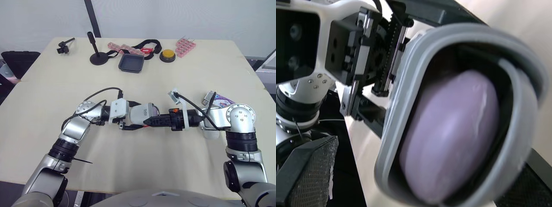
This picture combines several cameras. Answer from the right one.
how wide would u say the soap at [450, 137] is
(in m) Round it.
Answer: 0.02 m.
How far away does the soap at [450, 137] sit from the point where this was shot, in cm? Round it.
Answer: 5 cm.
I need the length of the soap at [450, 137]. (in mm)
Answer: 40 mm.
